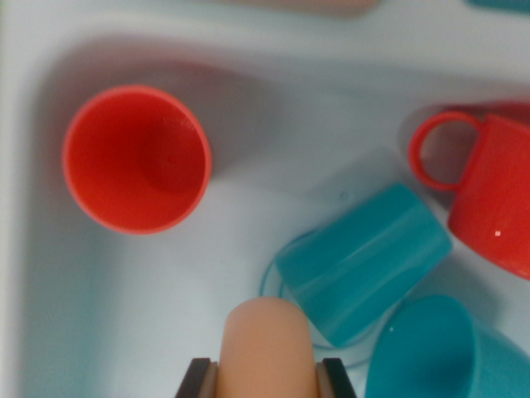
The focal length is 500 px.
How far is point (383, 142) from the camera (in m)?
0.19
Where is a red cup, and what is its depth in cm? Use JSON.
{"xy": [137, 157], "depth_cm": 18.8}
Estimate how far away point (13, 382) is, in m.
0.15
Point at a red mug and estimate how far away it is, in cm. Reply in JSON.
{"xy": [490, 211], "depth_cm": 16.1}
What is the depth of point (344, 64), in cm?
13.8
